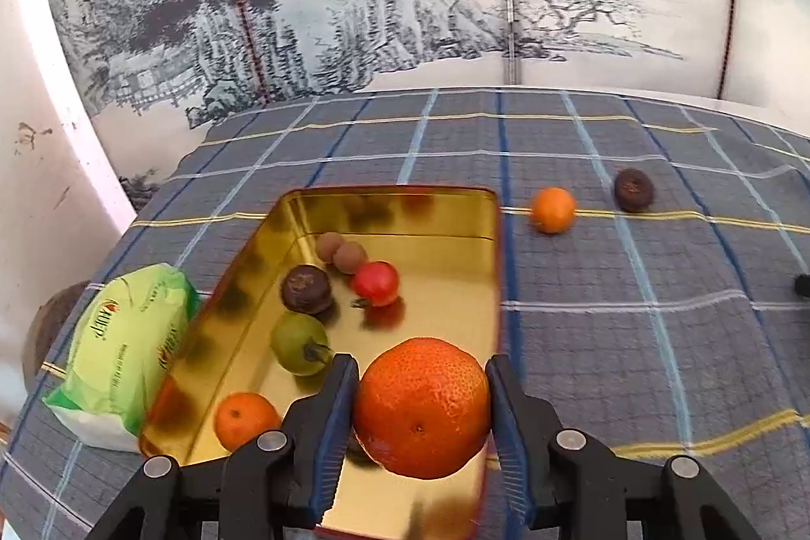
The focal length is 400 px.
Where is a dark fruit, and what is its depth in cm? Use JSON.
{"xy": [305, 289], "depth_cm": 26.1}
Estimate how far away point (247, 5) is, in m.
0.561
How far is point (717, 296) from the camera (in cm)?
24.0
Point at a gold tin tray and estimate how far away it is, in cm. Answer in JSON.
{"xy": [425, 226], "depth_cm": 31.3}
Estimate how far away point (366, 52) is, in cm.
65.8
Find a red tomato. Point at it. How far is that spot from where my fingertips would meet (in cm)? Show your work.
Where the fingertips would meet: at (421, 368), depth ~ 13.1 cm
Red tomato: at (377, 282), depth ~ 25.6 cm
Forward = object depth - fingertip depth = 25.6 - 13.1 = 12.5 cm
Right of the fingertips ~ -2.9 cm
Down from the fingertips ~ -2.3 cm
Distance = sqrt(forward**2 + right**2 + down**2) = sqrt(12.5**2 + (-2.9)**2 + (-2.3)**2) = 13.0 cm
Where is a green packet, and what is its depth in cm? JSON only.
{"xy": [127, 342], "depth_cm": 19.6}
